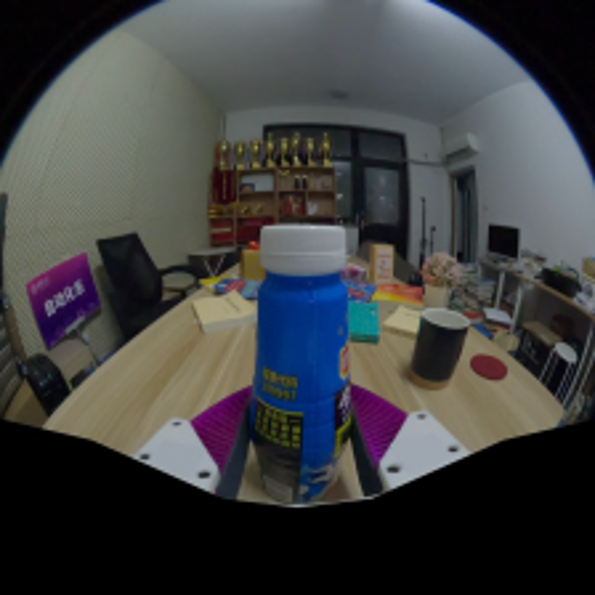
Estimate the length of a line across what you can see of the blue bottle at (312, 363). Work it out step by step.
Actual size ≈ 4.5 cm
Edge pixels: (256, 363), (346, 363)
Size in pixels = 346 − 256 = 90 px
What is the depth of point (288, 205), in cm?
324.1
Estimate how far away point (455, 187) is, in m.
3.071
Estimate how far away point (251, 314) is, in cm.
55.5
